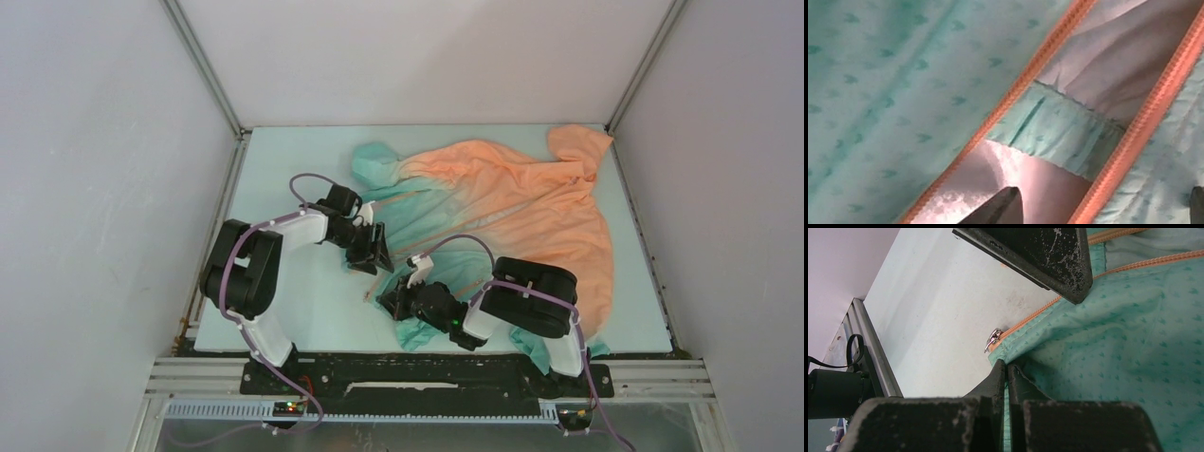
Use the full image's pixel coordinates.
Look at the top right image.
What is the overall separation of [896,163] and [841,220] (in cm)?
1.6

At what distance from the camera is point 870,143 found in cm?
9.7

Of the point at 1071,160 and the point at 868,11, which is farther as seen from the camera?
the point at 1071,160

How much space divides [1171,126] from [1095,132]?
2.5 centimetres

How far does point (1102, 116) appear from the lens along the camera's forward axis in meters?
0.156

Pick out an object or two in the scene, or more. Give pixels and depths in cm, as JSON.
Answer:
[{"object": "zipper tape", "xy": [1173, 79], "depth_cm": 13.8}]

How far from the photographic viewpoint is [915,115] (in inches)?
3.72

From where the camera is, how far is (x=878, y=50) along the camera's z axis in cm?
10.5

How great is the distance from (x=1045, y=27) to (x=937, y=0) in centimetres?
2.3

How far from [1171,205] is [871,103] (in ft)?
0.331

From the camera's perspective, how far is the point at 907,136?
0.096 m

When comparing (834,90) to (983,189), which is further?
(983,189)

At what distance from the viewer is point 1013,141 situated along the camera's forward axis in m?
0.143

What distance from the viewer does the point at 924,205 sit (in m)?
0.144

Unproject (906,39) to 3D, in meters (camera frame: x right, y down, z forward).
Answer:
(-0.019, -0.015, 0.105)

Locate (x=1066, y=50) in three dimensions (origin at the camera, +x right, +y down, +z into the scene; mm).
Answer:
(17, -17, 135)

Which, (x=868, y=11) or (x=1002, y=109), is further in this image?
(x=1002, y=109)

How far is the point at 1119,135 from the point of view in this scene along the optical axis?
6.37 inches
